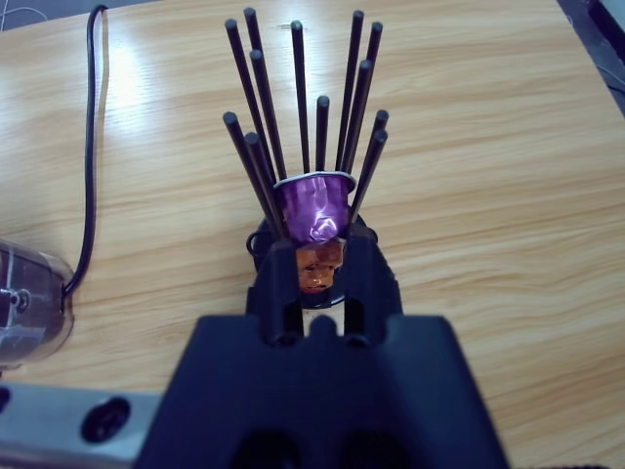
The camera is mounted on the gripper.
<question>Given the point at (502, 22) and the point at (465, 187), return the one closer to the camera.
A: the point at (465, 187)
B: the point at (502, 22)</question>
<answer>A</answer>
<question>Who's farther from the camera here, the point at (44, 364) or the point at (580, 132)?
A: the point at (44, 364)
B: the point at (580, 132)</question>
<answer>B</answer>
<question>Give me the depth of the point at (517, 87).
A: 677 mm
B: 336 mm
C: 2754 mm
D: 1366 mm</question>
<answer>B</answer>
<question>So how far away from us is the point at (131, 149) in this picture?
A: 641 mm
B: 298 mm</question>
<answer>B</answer>
<question>The point at (59, 234) — depth?
A: 271 mm
B: 135 mm</question>
<answer>A</answer>
